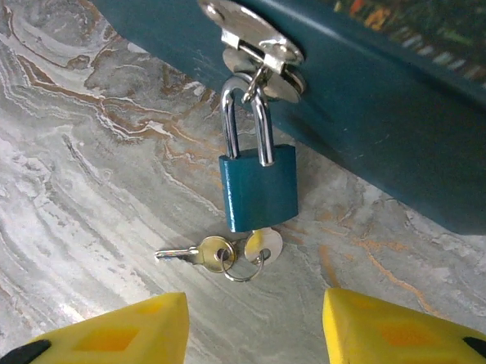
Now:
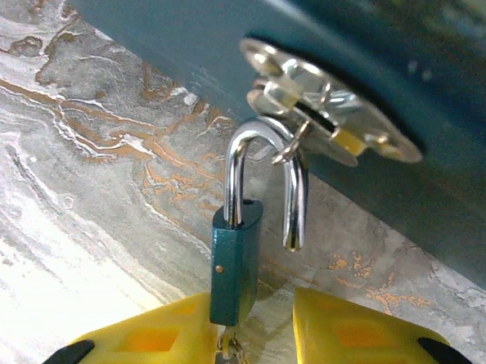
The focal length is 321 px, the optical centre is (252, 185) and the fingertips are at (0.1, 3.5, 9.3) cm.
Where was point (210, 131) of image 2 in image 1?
[215, 114]
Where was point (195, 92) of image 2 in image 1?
[200, 78]
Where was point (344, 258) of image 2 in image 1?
[328, 211]
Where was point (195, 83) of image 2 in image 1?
[198, 68]
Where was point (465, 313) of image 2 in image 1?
[441, 256]
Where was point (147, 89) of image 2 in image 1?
[166, 86]
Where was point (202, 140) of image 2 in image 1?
[208, 121]
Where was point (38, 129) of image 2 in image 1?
[86, 121]
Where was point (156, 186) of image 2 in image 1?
[173, 159]
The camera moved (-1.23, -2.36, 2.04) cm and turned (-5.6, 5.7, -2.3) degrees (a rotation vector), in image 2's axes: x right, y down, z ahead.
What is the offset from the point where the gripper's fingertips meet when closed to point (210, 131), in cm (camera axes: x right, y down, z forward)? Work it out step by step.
Same point in image 1: (215, 114)
Lens distortion: small
Corrected for the turn = (215, 114) rotated by (5.6, -5.7, 2.3) degrees = (184, 77)
Disparity in y = 77 − 131 = -54 px
Pixels from centre = 77 − 185 = -108 px
Depth = (focal length × move down − pixels from centre × move ahead) ÷ disparity = (321 × (-2.36) − (-108) × 2.04) ÷ (-54) = (-757.56 − (-220.32)) ÷ (-54) = -537.24 ÷ (-54) = 9.9 cm
Right of the camera = (x − centre x) × depth ÷ focal length = (210 − 252) × 9.9 ÷ 321 = -1.3 cm
Down from the camera = (y − centre y) × depth ÷ focal length = (131 − 185) × 9.9 ÷ 321 = -1.7 cm
From the fingertips = (right, down, depth) − fingertips = (-1.3, -1.7, 9.9) − (0.1, 3.5, 9.3) = (-1.4, -5.2, 0.6) cm
Is that point where the fingertips would close? no
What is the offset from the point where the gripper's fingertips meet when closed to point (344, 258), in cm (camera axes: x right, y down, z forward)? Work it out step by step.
Same point in image 1: (328, 211)
Lens distortion: small
Corrected for the turn = (328, 211) rotated by (5.6, -5.7, 2.3) degrees = (294, 182)
Disparity in y = 182 − 258 = -76 px
Pixels from centre = 182 − 185 = -3 px
Depth = (focal length × move down − pixels from centre × move ahead) ÷ disparity = (321 × (-2.36) − (-3) × 2.04) ÷ (-76) = (-757.56 − (-6.12)) ÷ (-76) = -751.44 ÷ (-76) = 9.9 cm
Right of the camera = (x − centre x) × depth ÷ focal length = (344 − 252) × 9.9 ÷ 321 = 2.8 cm
Down from the camera = (y − centre y) × depth ÷ focal length = (258 − 185) × 9.9 ÷ 321 = 2.3 cm
From the fingertips = (right, down, depth) − fingertips = (2.8, 2.3, 9.9) − (0.1, 3.5, 9.3) = (2.7, -1.2, 0.6) cm
Is that point where the fingertips would close? maybe
